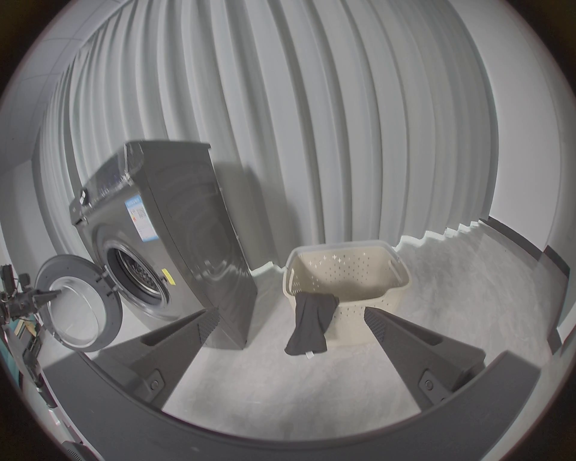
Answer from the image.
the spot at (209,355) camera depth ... 55.8 cm
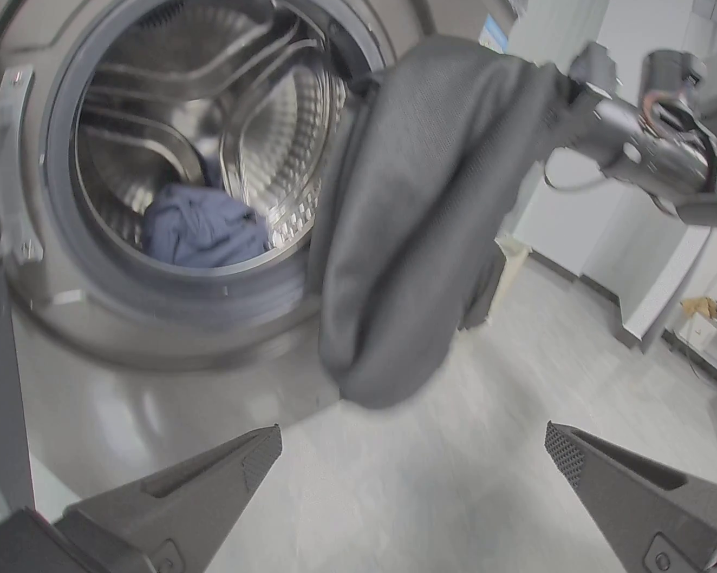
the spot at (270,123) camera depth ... 48.5 cm
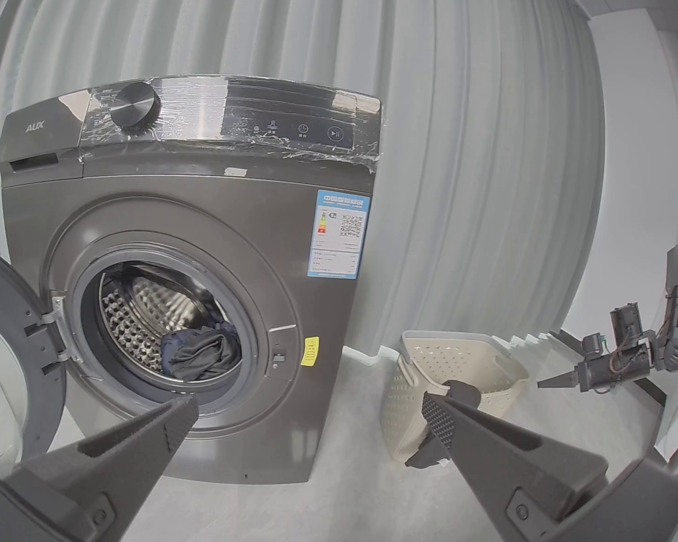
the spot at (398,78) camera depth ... 78.6 cm
